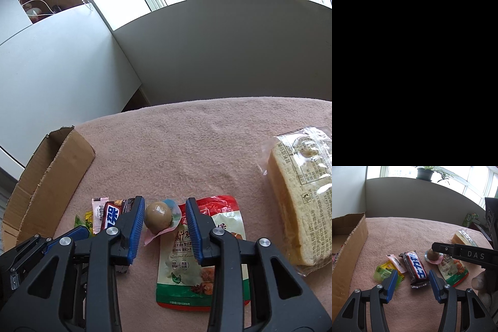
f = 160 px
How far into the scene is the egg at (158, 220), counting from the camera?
12 centimetres.
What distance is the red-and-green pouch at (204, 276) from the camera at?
9 centimetres.
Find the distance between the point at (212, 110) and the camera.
20 centimetres.
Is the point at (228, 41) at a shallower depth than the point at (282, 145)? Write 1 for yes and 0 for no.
0
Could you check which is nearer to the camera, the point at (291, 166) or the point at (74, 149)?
The point at (291, 166).
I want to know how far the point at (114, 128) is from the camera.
27 centimetres.
